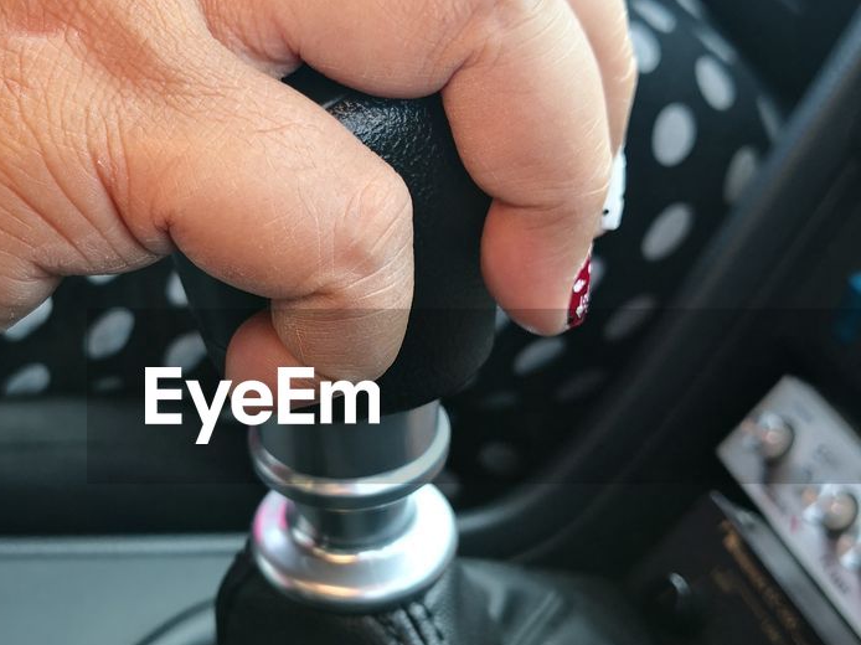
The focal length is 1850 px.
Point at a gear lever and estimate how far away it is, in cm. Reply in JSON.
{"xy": [383, 465], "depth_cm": 43.8}
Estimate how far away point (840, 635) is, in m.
0.57
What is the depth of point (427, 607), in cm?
46.6
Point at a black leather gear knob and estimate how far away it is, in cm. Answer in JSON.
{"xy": [437, 248], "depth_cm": 39.9}
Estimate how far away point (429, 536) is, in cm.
46.8
